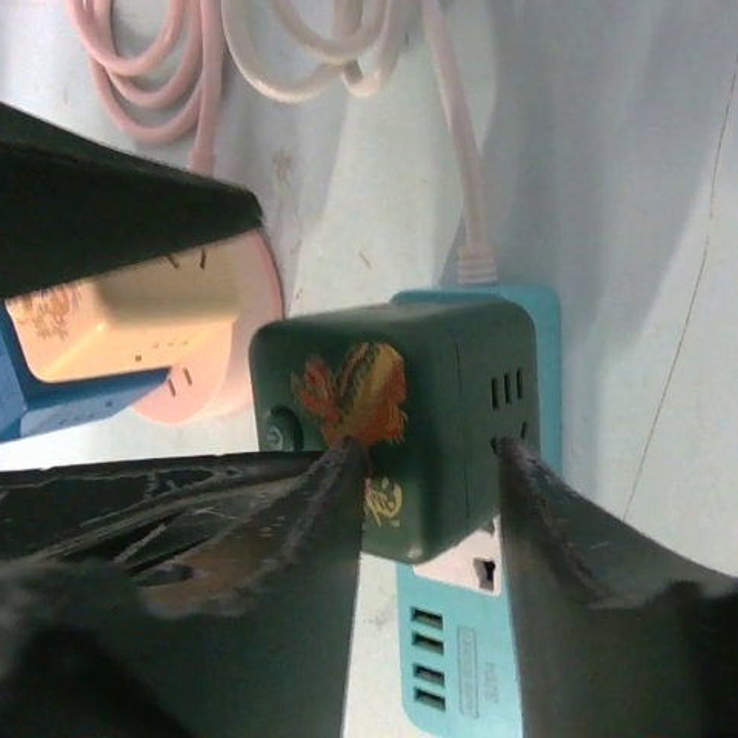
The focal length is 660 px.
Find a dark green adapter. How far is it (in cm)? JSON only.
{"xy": [406, 377], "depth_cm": 14.0}
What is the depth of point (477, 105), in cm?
21.9
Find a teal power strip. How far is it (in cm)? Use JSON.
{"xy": [462, 698], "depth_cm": 22.4}
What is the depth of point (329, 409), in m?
0.15
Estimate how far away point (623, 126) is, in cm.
19.5
